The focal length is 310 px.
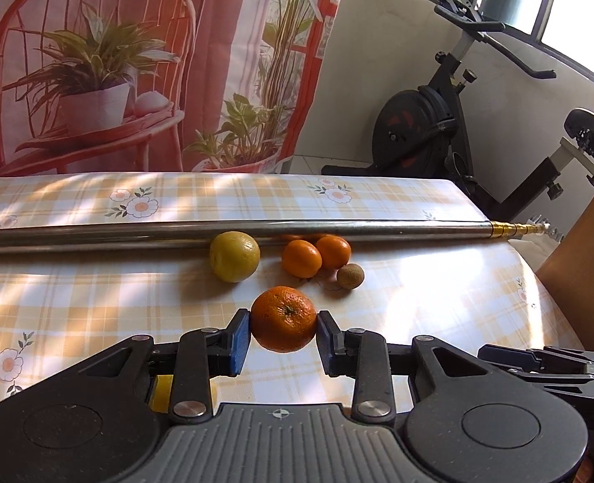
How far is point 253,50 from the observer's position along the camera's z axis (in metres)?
0.668

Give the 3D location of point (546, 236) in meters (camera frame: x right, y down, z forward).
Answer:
(0.589, -0.012, 0.563)

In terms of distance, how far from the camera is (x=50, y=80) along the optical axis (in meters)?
0.341

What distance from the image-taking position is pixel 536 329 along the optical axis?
1.135 ft

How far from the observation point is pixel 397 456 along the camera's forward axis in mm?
46

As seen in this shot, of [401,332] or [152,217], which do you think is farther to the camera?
[152,217]

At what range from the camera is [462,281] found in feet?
1.242

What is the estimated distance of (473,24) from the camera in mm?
633

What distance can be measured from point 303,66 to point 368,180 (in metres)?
0.528

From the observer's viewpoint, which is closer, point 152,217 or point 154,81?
point 152,217

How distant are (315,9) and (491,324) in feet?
2.869

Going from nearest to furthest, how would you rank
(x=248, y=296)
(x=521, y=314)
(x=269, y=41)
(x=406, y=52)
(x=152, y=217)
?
(x=248, y=296) < (x=152, y=217) < (x=521, y=314) < (x=269, y=41) < (x=406, y=52)

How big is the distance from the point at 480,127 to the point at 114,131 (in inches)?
52.45

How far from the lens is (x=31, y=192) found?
11.94 inches

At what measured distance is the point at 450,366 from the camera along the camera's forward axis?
0.266ft

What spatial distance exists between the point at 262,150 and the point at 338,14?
2.506 feet

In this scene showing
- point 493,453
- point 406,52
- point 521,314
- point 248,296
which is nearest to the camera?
point 493,453

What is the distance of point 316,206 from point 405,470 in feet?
1.273

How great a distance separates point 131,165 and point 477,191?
102.7 centimetres

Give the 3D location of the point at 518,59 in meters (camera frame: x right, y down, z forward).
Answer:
(0.885, -0.714, 0.841)

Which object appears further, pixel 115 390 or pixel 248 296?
pixel 248 296

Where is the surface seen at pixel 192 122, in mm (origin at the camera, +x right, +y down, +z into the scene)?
(-248, -287, 682)

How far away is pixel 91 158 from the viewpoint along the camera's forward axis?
0.500 m
